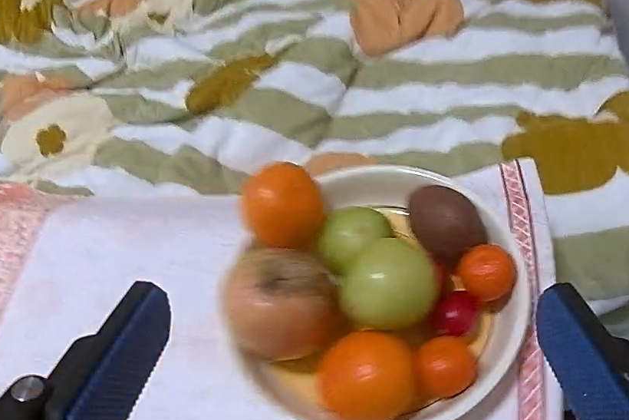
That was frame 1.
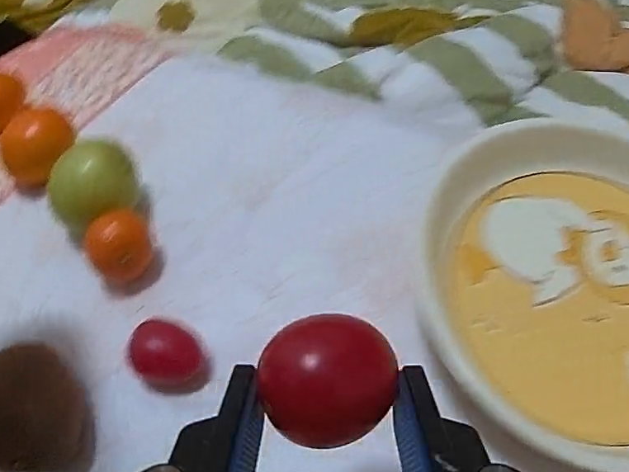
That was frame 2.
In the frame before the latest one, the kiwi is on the right.
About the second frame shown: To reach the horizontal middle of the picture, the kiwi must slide right.
